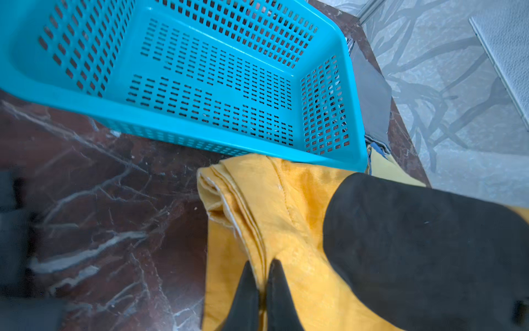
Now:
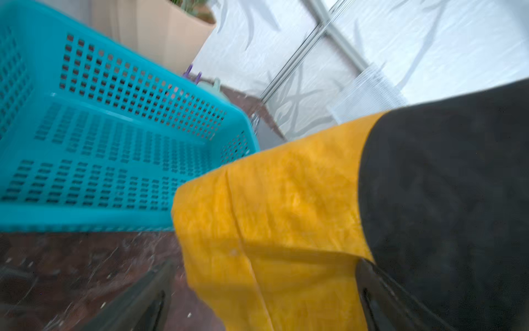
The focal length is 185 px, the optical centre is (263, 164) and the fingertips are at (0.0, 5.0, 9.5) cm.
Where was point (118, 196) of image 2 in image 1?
[204, 118]
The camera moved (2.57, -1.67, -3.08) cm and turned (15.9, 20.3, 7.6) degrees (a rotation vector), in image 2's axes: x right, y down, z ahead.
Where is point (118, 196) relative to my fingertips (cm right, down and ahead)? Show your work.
In image 1: (204, 118)
Lens distortion: small, but non-square pixels can throw off triangulation
Depth ≈ 25.9 cm
Right of the camera ≈ -20.4 cm
Down from the camera ≈ 4.2 cm
From the fingertips = (right, down, depth) - fingertips = (-20.4, 4.2, 25.9) - (0.0, 5.0, 9.5) = (-20.4, -0.8, 16.4) cm
Would the fingertips close on that exact spot? no
